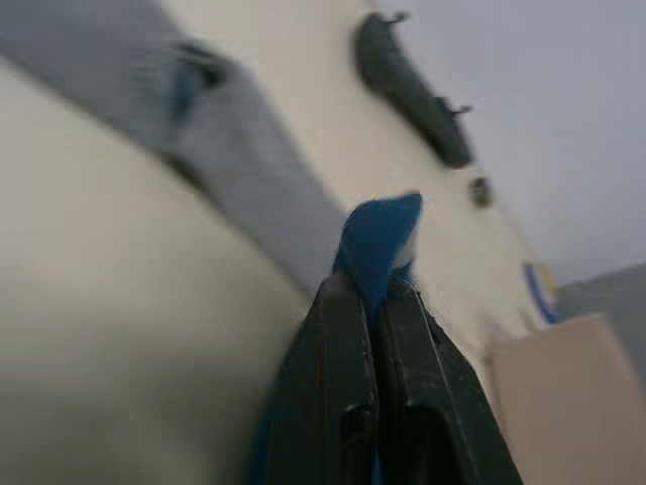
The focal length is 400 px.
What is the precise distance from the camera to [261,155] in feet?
0.582

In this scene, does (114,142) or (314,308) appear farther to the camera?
(114,142)

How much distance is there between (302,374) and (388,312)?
18mm

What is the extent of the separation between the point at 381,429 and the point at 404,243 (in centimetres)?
3.4

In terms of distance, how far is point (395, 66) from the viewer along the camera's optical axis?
0.352 meters

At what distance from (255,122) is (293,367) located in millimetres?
137

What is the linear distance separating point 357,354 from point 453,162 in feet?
1.480

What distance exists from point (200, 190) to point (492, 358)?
0.298 meters

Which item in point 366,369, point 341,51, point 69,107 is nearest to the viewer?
point 366,369

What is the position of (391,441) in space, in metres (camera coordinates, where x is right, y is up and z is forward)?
(0.010, -0.030, 0.060)

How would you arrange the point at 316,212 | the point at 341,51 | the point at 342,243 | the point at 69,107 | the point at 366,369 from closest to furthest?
the point at 366,369 → the point at 342,243 → the point at 69,107 → the point at 316,212 → the point at 341,51

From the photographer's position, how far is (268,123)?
192 millimetres

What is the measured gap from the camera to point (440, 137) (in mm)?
443

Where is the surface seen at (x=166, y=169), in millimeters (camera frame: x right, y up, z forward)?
(-61, 28, 153)

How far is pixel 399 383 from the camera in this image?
2.30 inches

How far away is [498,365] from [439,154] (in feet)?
0.841

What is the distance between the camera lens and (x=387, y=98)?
1.389 ft

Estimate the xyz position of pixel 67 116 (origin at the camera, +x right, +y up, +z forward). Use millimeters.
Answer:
(-84, 41, 129)

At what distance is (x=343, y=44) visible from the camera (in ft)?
1.230

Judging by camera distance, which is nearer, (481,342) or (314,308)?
(314,308)

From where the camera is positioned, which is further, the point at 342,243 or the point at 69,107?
the point at 69,107

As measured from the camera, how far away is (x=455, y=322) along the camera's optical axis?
0.341 m

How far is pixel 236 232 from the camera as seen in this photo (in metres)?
0.173
